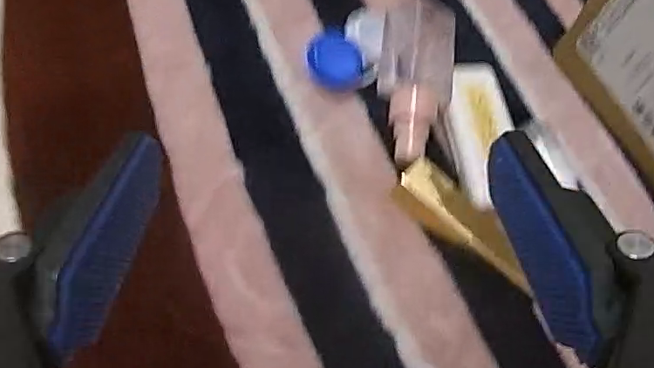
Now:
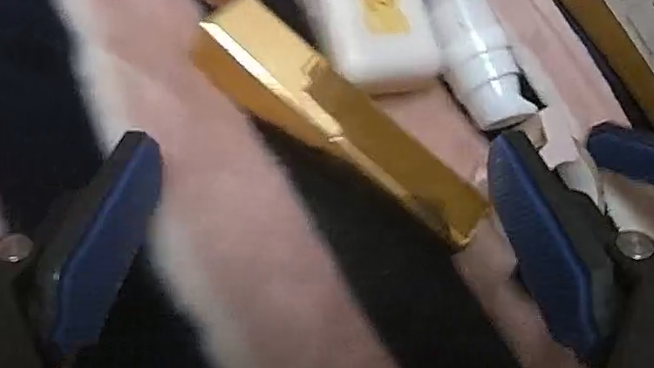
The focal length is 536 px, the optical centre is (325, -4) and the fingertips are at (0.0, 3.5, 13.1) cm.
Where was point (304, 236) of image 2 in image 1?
[453, 296]
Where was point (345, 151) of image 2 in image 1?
[476, 248]
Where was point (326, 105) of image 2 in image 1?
[465, 222]
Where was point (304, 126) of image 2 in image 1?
[455, 235]
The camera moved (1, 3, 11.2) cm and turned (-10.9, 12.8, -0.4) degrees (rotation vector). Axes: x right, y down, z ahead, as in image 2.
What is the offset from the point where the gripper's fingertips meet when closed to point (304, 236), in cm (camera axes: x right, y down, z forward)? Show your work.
Same point in image 1: (453, 296)
Lens distortion: too large to triangulate
Estimated depth ≈ 12.2 cm
Right of the camera ≈ -0.5 cm
Down from the camera ≈ 5.9 cm
Offset = (right, down, depth) − fingertips = (-0.5, 5.9, 12.2) − (0.0, 3.5, 13.1) = (-0.5, 2.4, -0.9) cm
Between the fingers? no
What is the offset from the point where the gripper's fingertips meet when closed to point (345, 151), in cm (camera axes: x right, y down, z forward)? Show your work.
Same point in image 1: (476, 248)
Lens distortion: too large to triangulate
Estimated depth ≈ 12.7 cm
Right of the camera = (x − centre x) × depth ÷ focal length = (345 − 325) × 12.7 ÷ 536 = 0.5 cm
Down from the camera = (y − centre y) × depth ÷ focal length = (151 − (-4)) × 12.7 ÷ 536 = 3.7 cm
Offset = (right, down, depth) − fingertips = (0.5, 3.7, 12.7) − (0.0, 3.5, 13.1) = (0.5, 0.2, -0.4) cm
Between the fingers? yes
